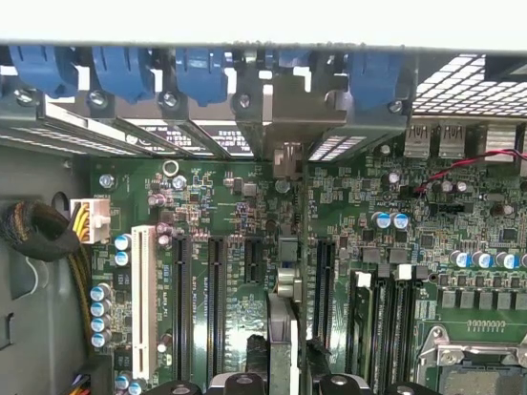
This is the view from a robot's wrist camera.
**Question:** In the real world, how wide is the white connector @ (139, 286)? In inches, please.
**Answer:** 0.5 inches or so.

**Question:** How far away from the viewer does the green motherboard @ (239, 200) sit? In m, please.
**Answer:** 0.213 meters, roughly.

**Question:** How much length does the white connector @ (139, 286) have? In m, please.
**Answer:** Best guess, 0.087 meters.

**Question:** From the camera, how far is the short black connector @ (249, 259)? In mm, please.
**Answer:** Somewhere near 213 millimeters.

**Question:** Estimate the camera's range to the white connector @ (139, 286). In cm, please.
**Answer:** Depth: 20.7 centimeters.

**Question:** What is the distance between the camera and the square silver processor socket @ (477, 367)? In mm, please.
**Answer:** Around 216 millimeters.

